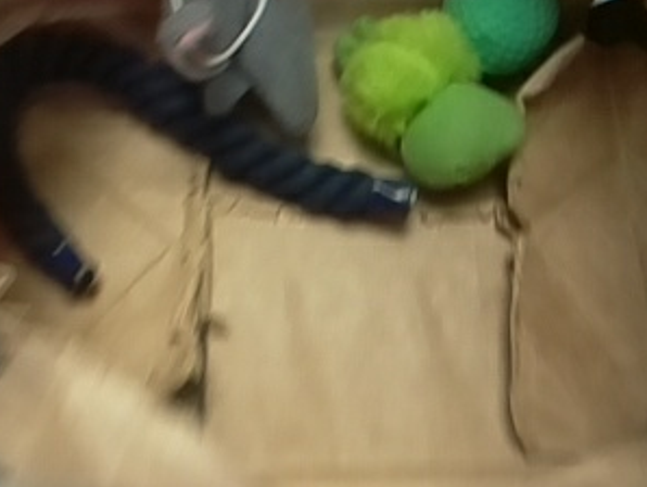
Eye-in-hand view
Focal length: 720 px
<question>What's the distance to pixel x=539, y=33 from the camera position? A rough figure will do.</question>
<answer>About 27 cm</answer>
<question>please estimate depth for pixel x=96, y=129
A rough figure will do.</question>
<answer>About 27 cm</answer>
<question>Is pixel x=94, y=279 further away from the camera than pixel x=87, y=481? True or false?</question>
<answer>True</answer>
<question>Estimate the camera's range to pixel x=311, y=46. A rough figure will do.</question>
<answer>About 25 cm</answer>
